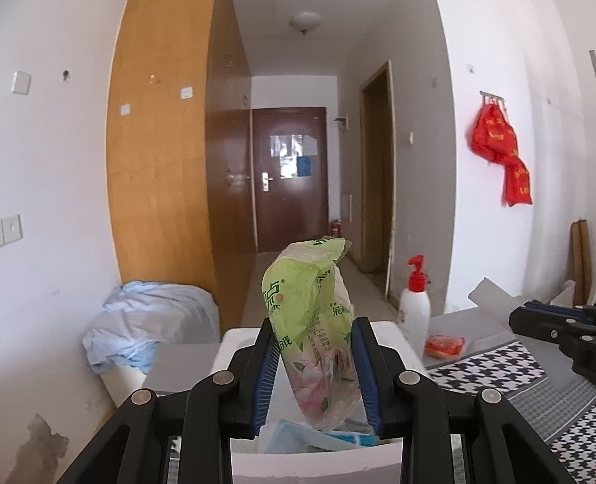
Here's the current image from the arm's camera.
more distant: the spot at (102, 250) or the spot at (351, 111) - The spot at (351, 111)
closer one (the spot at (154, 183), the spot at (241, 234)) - The spot at (154, 183)
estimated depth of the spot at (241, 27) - 1.99 m
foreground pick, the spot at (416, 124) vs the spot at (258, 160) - The spot at (416, 124)
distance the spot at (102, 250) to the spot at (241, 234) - 1.39 m
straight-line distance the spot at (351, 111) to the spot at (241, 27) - 1.60 m
